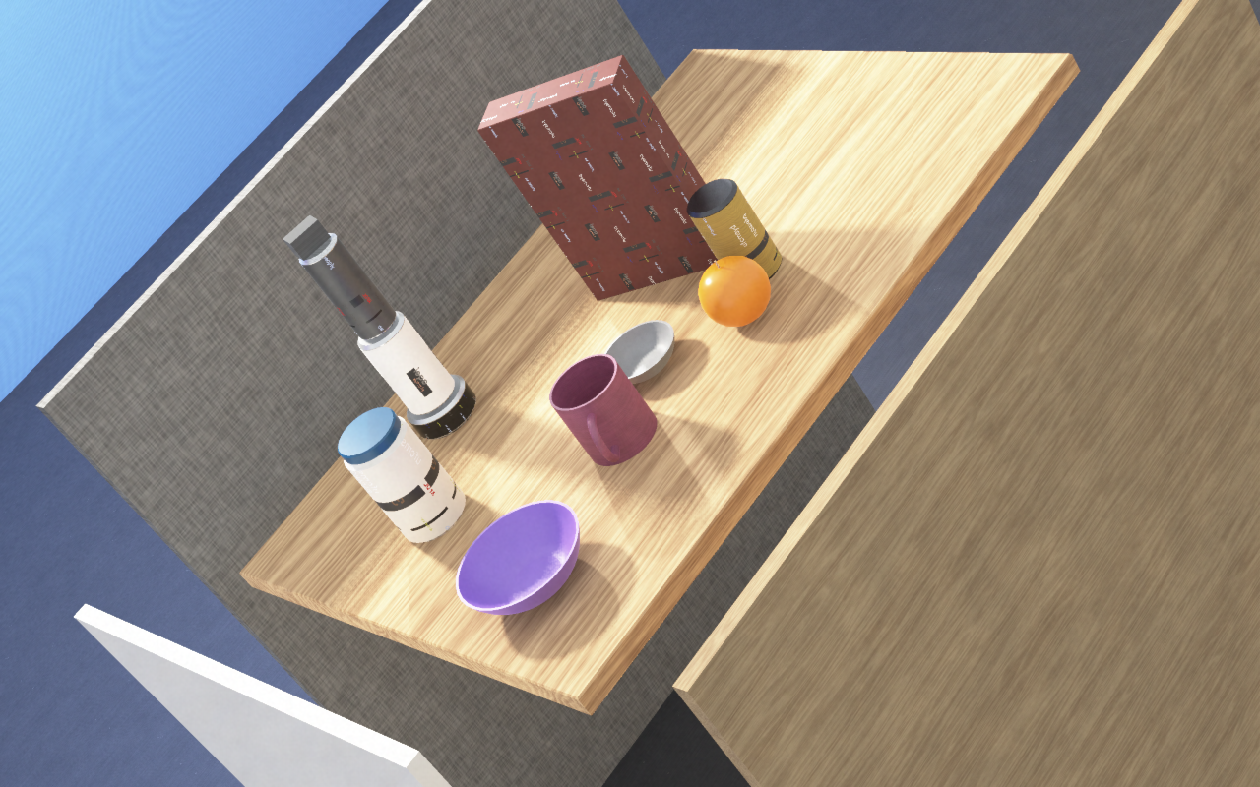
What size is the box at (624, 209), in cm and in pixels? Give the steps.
Physical size ≈ 29.2 cm
Endpoints: (544, 83), (669, 279)
Size in pixels = √((669 − 544)² + (279 − 83)²) = 232 px
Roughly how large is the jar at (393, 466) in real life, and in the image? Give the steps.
Physical size ≈ 16.8 cm
Endpoints: (355, 419), (447, 532)
Size in pixels = √((447 − 355)² + (532 − 419)²) = 146 px
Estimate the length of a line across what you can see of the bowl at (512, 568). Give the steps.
Physical size ≈ 15.0 cm
Endpoints: (473, 608), (572, 509)
Size in pixels = √((572 − 473)² + (608 − 509)²) = 140 px
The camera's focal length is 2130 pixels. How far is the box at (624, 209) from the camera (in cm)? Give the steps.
Distance = focal length × physical size / size in pixels = 2130 × 29.2 / 232 = 268.1 cm
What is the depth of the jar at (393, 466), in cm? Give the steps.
Distance = focal length × physical size / size in pixels = 2130 × 16.8 / 146 = 245.1 cm
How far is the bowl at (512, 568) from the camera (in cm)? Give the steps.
Distance = focal length × physical size / size in pixels = 2130 × 15.0 / 140 = 228.2 cm
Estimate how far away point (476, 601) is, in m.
2.30
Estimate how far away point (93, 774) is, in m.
3.96
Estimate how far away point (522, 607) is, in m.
2.24
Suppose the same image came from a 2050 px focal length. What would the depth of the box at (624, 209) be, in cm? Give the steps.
Distance = focal length × physical size / size in pixels = 2050 × 29.2 / 232 = 258.0 cm
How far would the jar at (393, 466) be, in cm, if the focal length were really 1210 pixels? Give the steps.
Distance = focal length × physical size / size in pixels = 1210 × 16.8 / 146 = 139.2 cm
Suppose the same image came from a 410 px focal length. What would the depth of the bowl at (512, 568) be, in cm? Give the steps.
Distance = focal length × physical size / size in pixels = 410 × 15.0 / 140 = 43.9 cm
